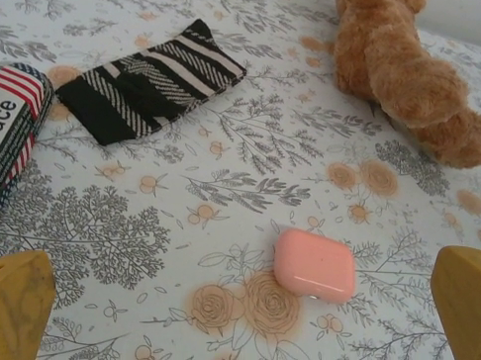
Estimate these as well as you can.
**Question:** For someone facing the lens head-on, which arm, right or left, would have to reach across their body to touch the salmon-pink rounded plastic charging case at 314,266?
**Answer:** right

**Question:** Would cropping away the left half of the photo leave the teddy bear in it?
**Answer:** yes

